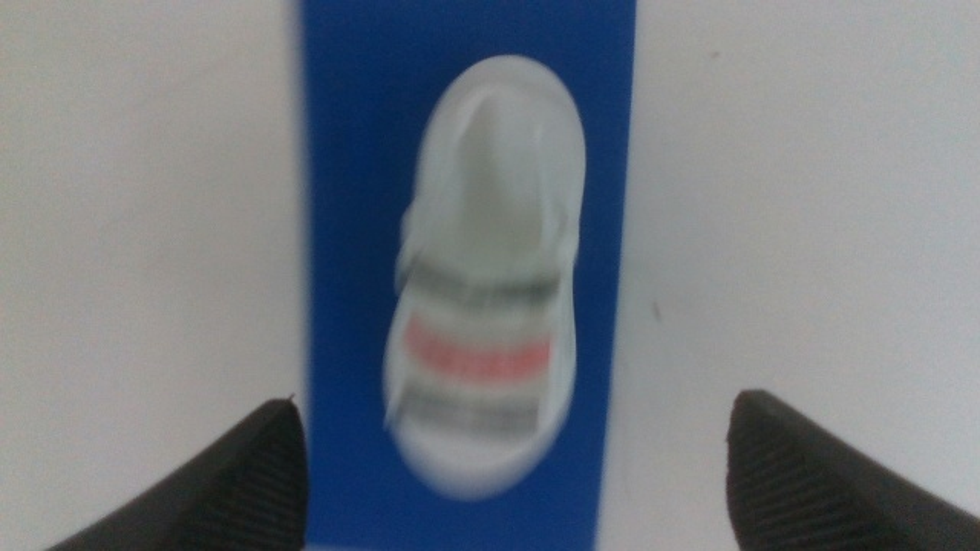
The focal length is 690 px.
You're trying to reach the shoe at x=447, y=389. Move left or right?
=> left
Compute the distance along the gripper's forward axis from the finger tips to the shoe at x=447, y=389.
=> 84 millimeters
